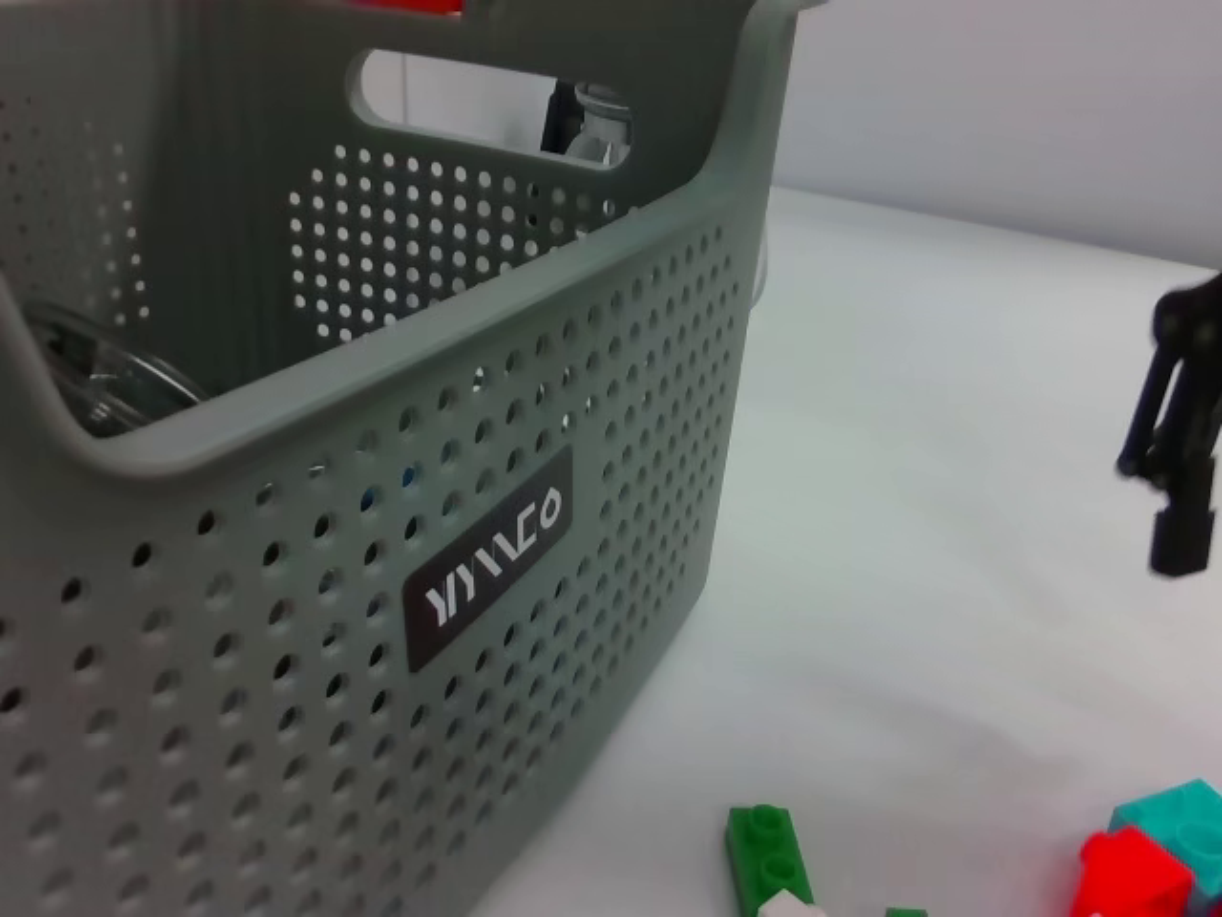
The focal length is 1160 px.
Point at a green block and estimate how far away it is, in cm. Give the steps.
Pixel: (760, 841)
Endpoints: (733, 864), (798, 851)
Span in the image = sqrt((798 - 733)^2 + (864 - 851)^2) = 66 px
Actual span: about 1.7 cm
Depth = focal length * actual span / span in the image = 1160 * 1.7 / 66 = 29.9 cm
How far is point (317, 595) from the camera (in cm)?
17.8
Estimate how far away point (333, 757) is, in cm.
19.6
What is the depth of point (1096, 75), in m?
0.804
